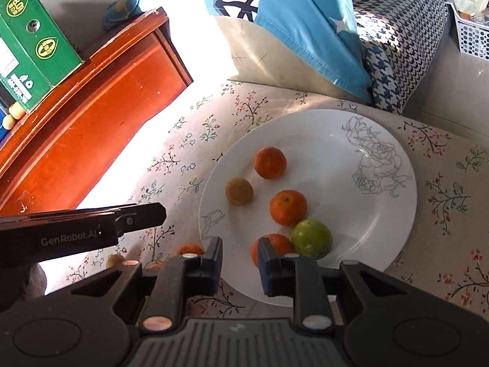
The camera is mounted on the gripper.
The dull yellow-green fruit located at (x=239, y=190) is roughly 0.026 m across.
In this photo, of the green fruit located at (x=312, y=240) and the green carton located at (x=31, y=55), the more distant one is the green carton.
